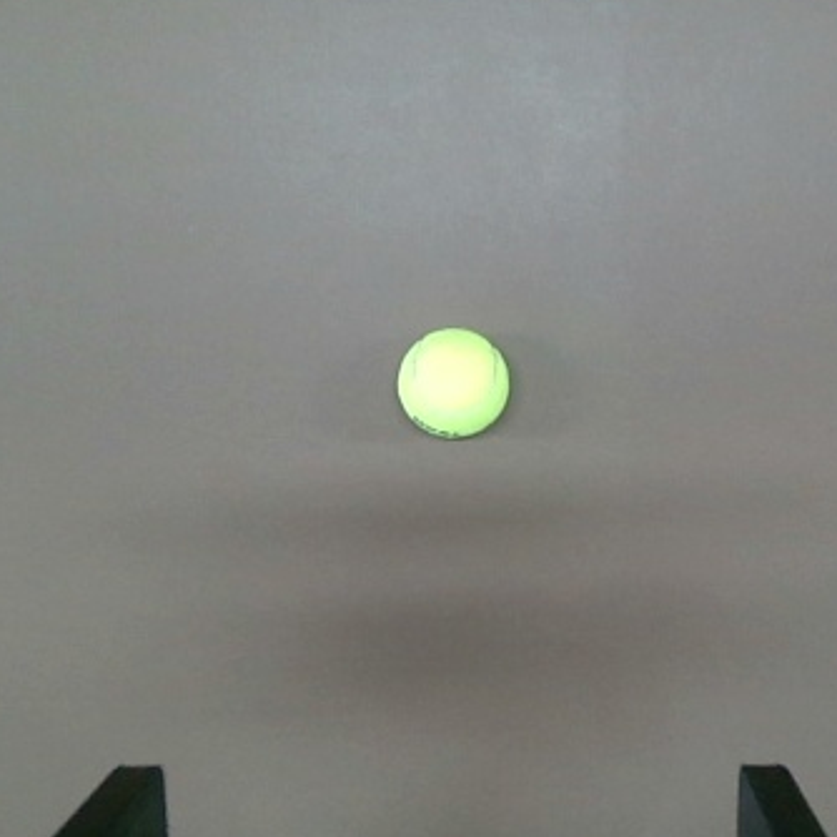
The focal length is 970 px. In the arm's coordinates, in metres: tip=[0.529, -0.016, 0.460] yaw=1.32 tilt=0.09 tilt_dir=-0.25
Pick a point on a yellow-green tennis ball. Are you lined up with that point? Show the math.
Yellow-green tennis ball: at (454, 372)
Spot straight below the gripper: (499, 391)
Error right in the picture ≈ -0.026 m
Error up in the picture ≈ 0.013 m
Picture right, in the arm's axes = (cos(yaw), sin(yaw)) = (cos(1.32), sin(1.32)) = (0.248, 0.969)
Picture up, in the arm's axes = (-sin(yaw), cos(yaw)) = (-0.969, 0.248)
Move = error right × picture right + error up × picture up = -0.026 × (0.248, 0.969) + 0.013 × (-0.969, 0.248) = (-0.019, -0.022) m
Goal = tip + move = (0.529, -0.016) + (-0.019, -0.022) = (0.510, -0.038) m
Distance to move = √((-0.019)² + (-0.022)²) = 0.029 m
Lined up (within 0.02 m)? 0.029 ≥ 0.02, so no
